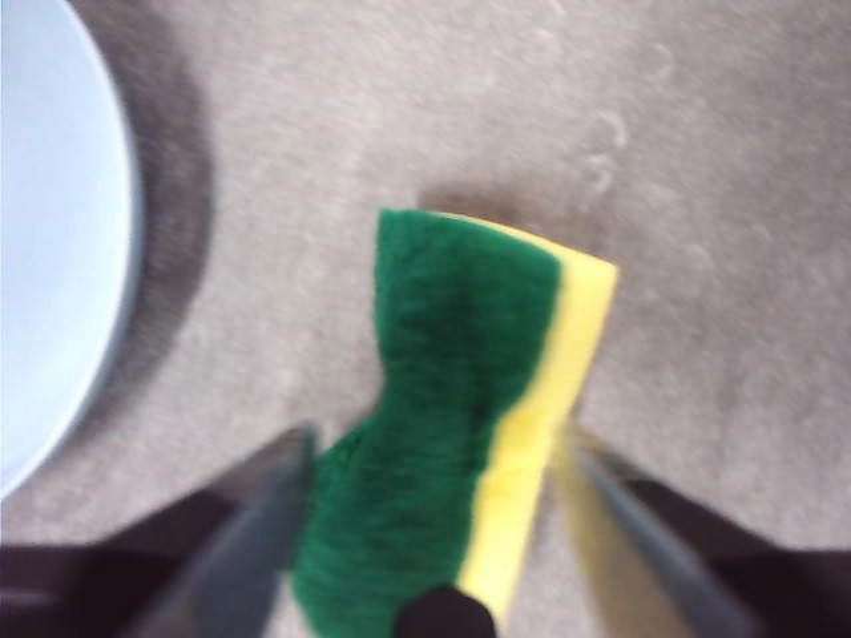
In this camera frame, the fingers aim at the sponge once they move up.
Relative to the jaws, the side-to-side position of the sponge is 1.4 centimeters right.
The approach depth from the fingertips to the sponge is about 2.5 centimeters.
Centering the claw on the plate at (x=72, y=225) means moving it 11.3 centimeters left and 3.1 centimeters up.
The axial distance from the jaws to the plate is 7.0 centimeters.
